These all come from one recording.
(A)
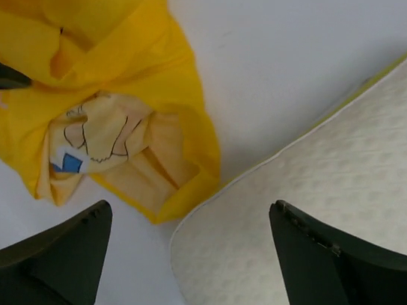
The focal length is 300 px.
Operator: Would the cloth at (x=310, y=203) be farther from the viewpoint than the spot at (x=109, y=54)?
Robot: Nope.
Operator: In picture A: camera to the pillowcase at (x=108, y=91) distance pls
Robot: 31.9 centimetres.
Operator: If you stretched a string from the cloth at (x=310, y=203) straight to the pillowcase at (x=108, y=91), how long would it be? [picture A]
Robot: 23.4 centimetres.
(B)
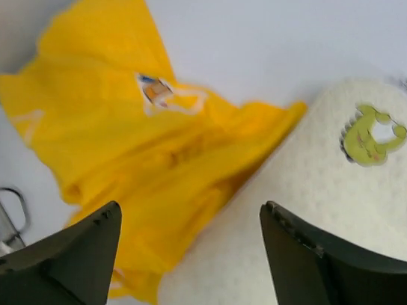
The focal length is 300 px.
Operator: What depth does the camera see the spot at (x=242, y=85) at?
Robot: 42.8 centimetres.
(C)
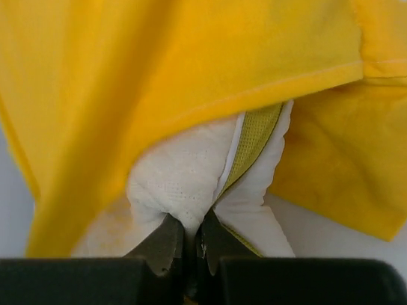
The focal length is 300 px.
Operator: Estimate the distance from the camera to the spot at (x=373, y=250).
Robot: 17.9 centimetres.
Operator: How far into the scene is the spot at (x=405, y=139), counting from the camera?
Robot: 14.6 centimetres.
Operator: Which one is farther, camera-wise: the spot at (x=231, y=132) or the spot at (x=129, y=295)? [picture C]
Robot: The spot at (x=231, y=132).
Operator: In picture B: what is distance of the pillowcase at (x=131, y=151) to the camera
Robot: 38.7 centimetres.
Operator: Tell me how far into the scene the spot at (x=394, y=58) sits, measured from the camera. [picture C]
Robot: 13.3 centimetres.
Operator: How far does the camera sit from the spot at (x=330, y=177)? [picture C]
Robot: 17.8 centimetres.
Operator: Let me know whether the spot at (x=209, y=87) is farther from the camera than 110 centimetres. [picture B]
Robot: Nope.
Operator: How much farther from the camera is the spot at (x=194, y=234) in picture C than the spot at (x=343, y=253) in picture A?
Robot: 2.4 centimetres.
